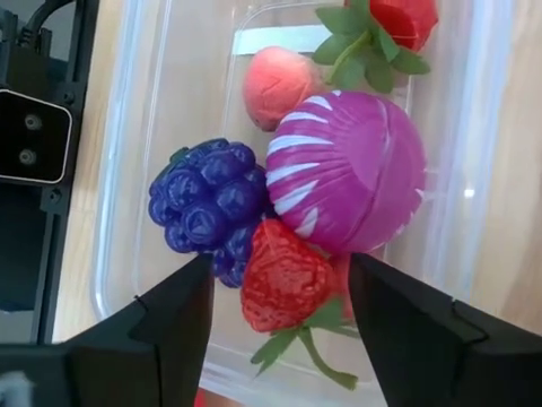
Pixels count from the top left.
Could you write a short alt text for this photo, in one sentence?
A black robot gripper reaches into a clear plastic container of colorful toy fruit.
Depth reading at the red strawberry seen at (x=286, y=277)? Tell me briefly.
10.5cm from the camera.
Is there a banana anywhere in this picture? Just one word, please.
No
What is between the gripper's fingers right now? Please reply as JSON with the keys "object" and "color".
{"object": "strawberry", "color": "red"}
